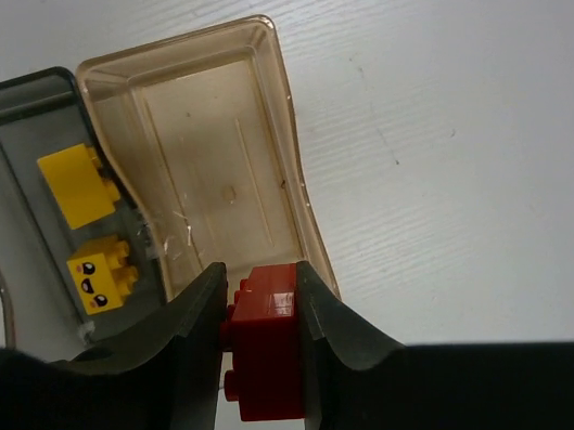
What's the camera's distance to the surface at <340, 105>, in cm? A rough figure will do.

about 24 cm

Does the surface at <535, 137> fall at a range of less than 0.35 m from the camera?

yes

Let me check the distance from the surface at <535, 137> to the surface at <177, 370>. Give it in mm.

about 268 mm

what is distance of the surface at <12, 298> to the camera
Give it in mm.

about 250 mm

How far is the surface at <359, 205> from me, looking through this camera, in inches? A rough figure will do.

about 10 in

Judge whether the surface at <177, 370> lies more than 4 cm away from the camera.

yes

